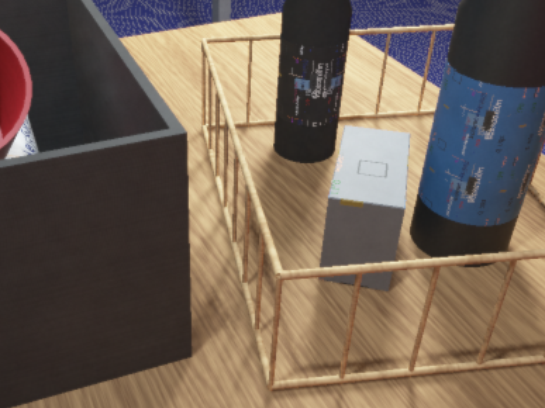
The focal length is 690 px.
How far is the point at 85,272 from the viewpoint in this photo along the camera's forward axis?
0.378 metres

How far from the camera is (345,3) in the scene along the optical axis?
59.3cm

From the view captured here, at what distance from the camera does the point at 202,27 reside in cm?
94.0

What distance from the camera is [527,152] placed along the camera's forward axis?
1.632ft

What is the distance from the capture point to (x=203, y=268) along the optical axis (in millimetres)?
530

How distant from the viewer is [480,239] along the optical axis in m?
0.535

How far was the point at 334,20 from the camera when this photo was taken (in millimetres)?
588

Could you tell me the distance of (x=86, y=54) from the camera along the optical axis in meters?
0.545
